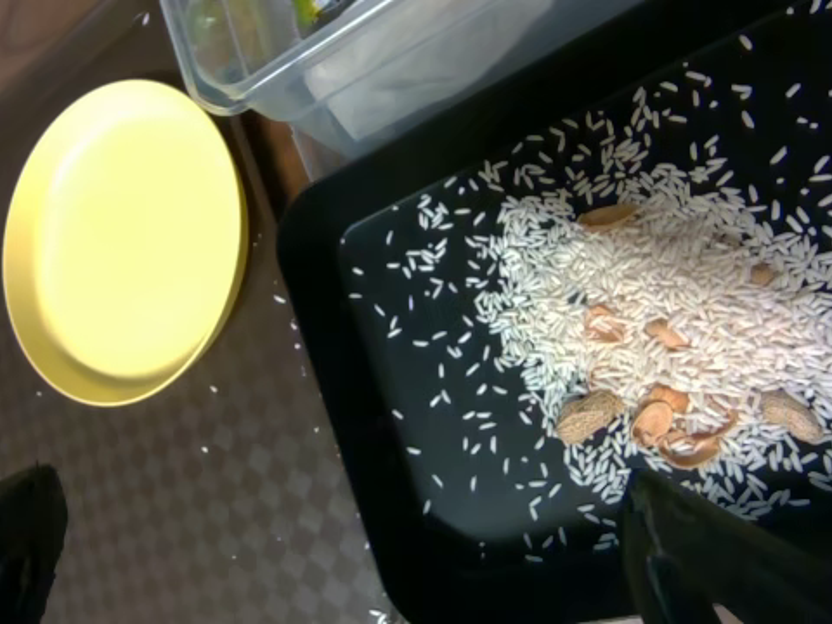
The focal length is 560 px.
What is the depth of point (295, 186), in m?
0.286
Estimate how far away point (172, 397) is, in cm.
31.4
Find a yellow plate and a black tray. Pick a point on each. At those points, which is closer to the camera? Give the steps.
Yellow plate: pixel (125, 233), depth ≈ 33.2 cm
Black tray: pixel (461, 578), depth ≈ 23.8 cm
Compare the depths: 23.8 < 33.2
Answer: black tray
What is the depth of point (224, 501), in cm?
29.5
